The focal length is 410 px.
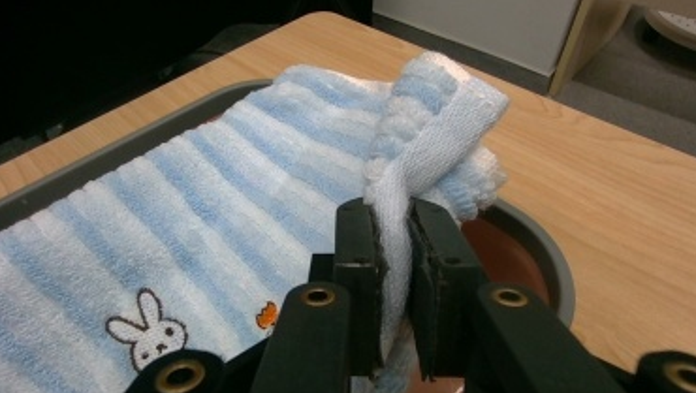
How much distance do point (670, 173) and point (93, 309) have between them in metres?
0.346

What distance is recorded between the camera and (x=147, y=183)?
0.162 metres

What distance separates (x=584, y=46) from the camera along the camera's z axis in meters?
1.268

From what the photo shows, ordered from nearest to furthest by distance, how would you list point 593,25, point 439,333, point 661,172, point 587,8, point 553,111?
1. point 439,333
2. point 661,172
3. point 553,111
4. point 587,8
5. point 593,25

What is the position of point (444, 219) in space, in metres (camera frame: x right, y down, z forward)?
(0.022, 0.005, 0.093)

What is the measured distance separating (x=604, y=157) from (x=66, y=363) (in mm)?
332

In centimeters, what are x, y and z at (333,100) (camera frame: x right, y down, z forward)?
(-0.6, -4.2, 18.1)

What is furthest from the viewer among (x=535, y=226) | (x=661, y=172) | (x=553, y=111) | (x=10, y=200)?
(x=553, y=111)

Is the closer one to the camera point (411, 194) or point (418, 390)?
point (411, 194)

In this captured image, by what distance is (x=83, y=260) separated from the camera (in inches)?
5.20

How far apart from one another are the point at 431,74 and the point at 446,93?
0.010 metres

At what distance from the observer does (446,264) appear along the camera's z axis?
0.074 metres

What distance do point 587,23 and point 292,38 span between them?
110.0cm

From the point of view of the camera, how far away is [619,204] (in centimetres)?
26.7

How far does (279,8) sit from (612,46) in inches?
47.97

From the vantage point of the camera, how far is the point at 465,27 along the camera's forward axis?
1.334 meters

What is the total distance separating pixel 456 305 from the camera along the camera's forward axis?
7.4cm

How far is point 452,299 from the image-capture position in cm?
7.4

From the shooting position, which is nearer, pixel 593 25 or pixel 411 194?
pixel 411 194

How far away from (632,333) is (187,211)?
0.227m

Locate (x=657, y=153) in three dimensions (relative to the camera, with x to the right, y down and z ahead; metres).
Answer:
(0.228, -0.032, 0.297)

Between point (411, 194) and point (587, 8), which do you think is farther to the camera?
point (587, 8)

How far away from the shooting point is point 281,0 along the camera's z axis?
1424mm
